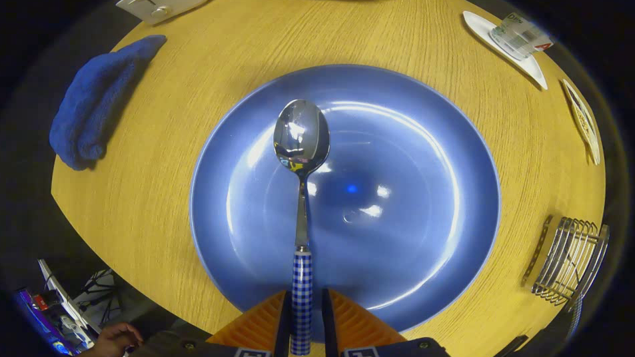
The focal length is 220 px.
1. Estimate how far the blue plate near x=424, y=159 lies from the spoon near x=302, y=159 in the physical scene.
About 8.3 centimetres
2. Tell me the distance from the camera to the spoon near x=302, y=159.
About 13.3 centimetres
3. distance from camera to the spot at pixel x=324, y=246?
About 14.0 centimetres
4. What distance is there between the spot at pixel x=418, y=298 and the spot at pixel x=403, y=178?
About 10.0 centimetres
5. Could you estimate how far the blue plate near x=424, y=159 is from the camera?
About 13.9 centimetres
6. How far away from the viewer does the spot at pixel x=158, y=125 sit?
About 16.2 centimetres
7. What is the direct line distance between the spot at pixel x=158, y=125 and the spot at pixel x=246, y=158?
About 11.4 centimetres
